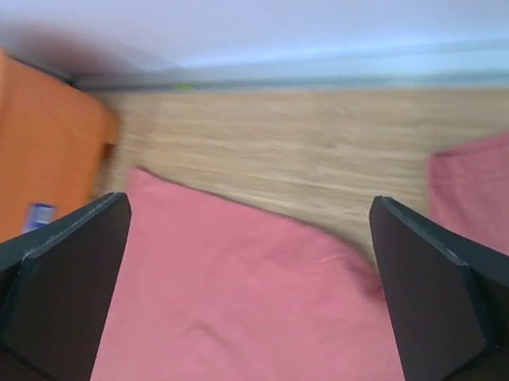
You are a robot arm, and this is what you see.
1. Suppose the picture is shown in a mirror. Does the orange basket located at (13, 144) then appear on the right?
yes
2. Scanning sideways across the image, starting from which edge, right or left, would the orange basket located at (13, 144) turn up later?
right
